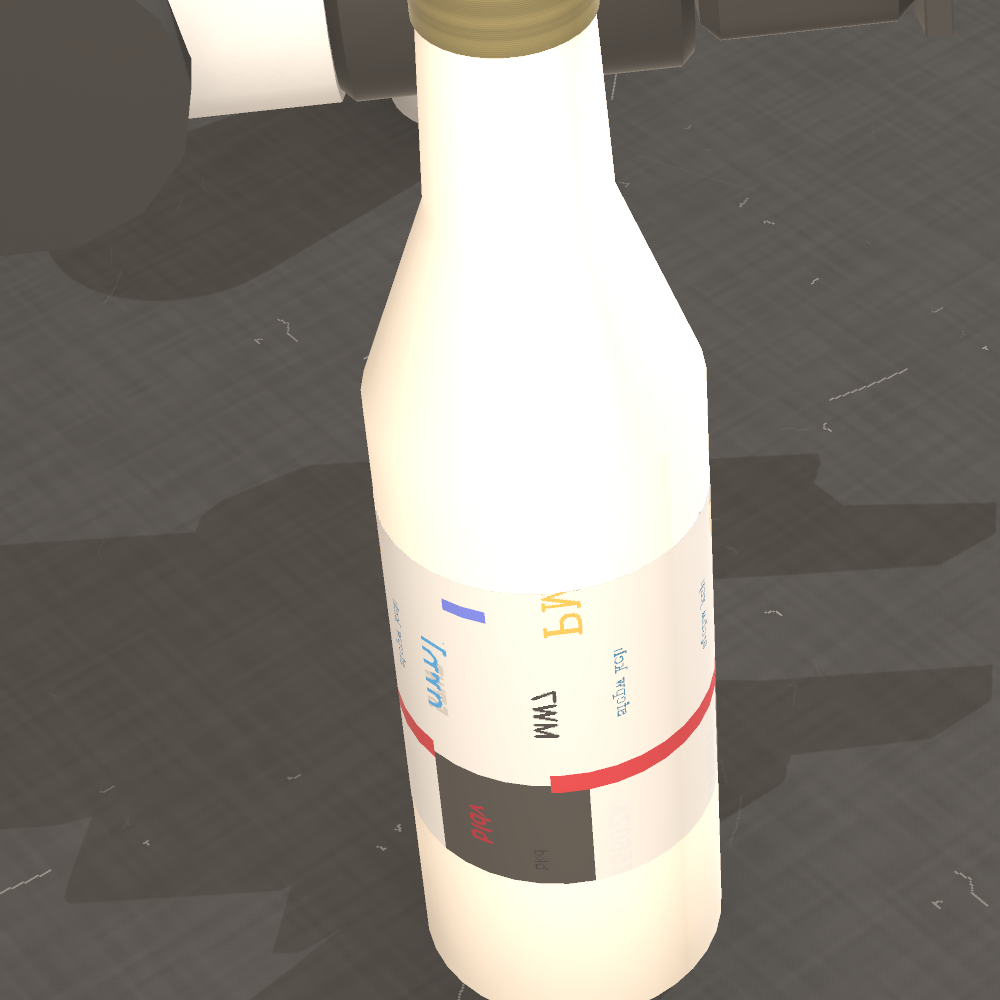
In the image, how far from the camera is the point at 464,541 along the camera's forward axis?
51.5 centimetres

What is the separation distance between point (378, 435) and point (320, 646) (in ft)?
0.55

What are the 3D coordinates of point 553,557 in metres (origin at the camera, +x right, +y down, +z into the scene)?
(0.009, 0.010, 0.514)

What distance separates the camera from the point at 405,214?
797 millimetres

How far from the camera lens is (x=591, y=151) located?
0.48m

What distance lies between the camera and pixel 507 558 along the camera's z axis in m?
0.52

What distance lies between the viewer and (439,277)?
496 millimetres

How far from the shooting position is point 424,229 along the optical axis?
1.635 feet

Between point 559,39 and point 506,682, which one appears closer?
point 559,39

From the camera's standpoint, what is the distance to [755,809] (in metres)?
0.63

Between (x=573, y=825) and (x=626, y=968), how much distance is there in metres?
0.04

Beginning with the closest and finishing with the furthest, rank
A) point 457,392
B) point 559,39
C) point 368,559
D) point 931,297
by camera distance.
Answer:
point 559,39, point 457,392, point 368,559, point 931,297

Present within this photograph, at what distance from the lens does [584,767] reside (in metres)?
0.55

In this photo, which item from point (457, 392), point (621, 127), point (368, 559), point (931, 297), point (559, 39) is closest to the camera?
point (559, 39)

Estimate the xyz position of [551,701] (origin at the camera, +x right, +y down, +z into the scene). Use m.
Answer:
(0.009, 0.036, 0.537)

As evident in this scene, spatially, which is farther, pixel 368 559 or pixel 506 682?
pixel 368 559

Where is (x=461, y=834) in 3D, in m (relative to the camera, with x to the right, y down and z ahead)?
(-0.007, 0.063, 0.570)

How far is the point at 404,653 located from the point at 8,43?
0.17 metres

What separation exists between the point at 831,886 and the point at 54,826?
0.538ft

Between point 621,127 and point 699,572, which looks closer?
point 699,572

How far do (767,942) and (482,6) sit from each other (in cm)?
22.7

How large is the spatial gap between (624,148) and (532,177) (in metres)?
0.34

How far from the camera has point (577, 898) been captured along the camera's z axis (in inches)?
22.54
